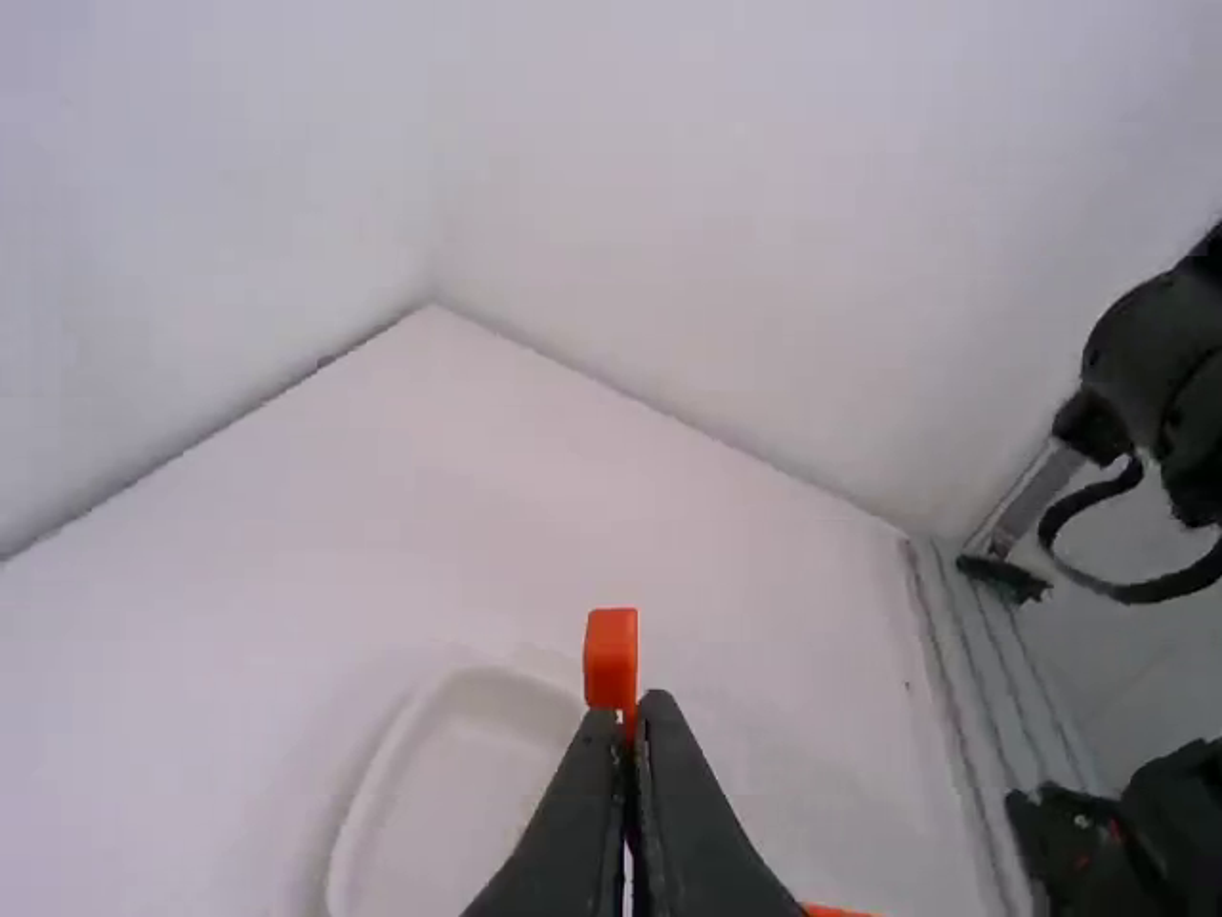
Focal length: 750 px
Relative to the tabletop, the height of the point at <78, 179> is 21.3 cm.
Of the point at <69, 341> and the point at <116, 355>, the point at <116, 355> is lower.
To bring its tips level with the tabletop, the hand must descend 31.8 cm.
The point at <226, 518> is 0.0 cm above the tabletop.
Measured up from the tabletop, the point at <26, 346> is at 12.4 cm.
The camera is 38.9 cm above the tabletop.
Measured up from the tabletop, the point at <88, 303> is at 13.9 cm.
